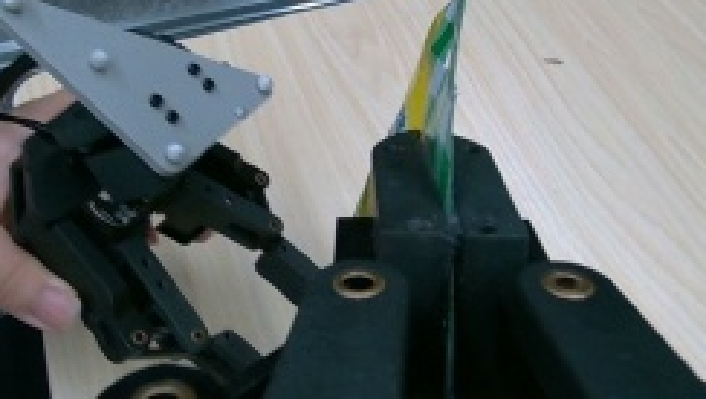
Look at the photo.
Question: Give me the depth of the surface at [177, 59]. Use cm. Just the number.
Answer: 20.8

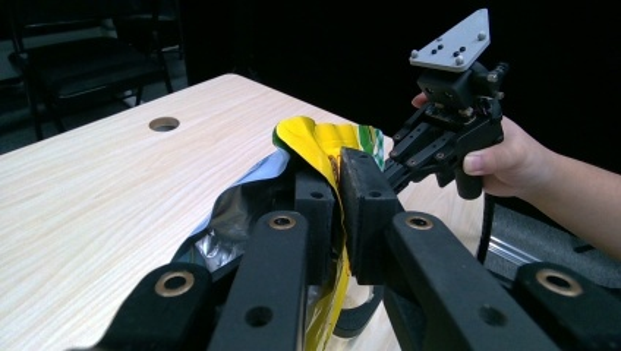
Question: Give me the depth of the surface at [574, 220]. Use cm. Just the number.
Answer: 32.7

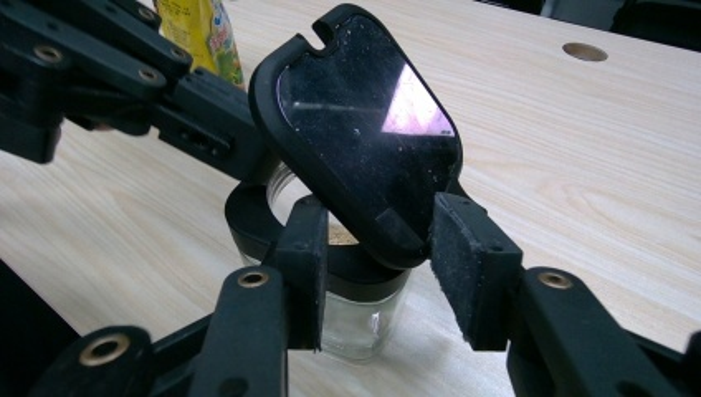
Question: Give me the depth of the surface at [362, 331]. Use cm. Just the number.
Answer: 17.1

